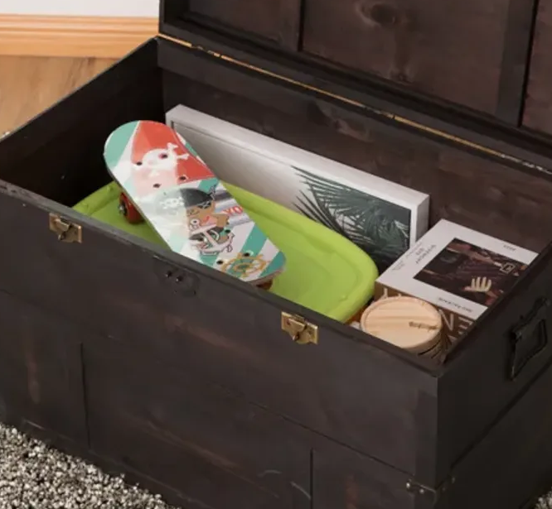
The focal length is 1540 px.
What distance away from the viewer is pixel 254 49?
6.23 feet

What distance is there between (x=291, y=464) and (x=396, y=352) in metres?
0.24

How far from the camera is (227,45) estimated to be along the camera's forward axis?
1.90m

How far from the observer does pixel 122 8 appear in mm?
2695

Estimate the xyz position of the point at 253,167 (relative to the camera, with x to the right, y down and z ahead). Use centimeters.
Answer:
(-3, -11, 197)

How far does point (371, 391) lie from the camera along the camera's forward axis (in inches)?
59.9

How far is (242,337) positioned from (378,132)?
391 mm

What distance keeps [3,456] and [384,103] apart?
63 centimetres

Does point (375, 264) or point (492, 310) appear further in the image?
point (375, 264)

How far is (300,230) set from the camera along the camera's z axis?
6.20 feet

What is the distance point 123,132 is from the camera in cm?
188

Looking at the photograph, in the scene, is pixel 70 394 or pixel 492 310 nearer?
pixel 492 310

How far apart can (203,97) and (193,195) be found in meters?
0.21

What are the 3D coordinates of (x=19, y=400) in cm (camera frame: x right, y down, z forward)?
(-31, 18, 189)

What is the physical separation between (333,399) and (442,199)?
404mm

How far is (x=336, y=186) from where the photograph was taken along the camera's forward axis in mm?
1900

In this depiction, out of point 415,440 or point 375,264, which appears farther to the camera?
point 375,264

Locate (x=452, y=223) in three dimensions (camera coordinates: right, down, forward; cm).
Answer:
(21, -4, 187)

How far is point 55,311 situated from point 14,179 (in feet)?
0.58

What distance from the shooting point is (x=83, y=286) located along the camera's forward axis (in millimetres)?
1697

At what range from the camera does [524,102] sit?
5.66 feet
